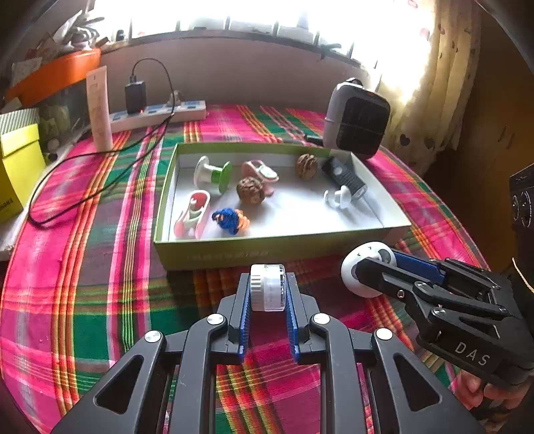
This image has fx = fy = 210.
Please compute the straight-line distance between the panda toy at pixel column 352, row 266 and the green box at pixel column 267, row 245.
6.4 centimeters
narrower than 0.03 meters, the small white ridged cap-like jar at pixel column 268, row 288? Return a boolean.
True
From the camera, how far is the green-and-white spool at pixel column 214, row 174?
19.6 centimeters
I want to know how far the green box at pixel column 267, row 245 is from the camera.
14.5 centimeters
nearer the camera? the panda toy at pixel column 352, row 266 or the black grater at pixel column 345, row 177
The panda toy
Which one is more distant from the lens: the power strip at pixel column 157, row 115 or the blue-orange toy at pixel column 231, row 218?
The power strip
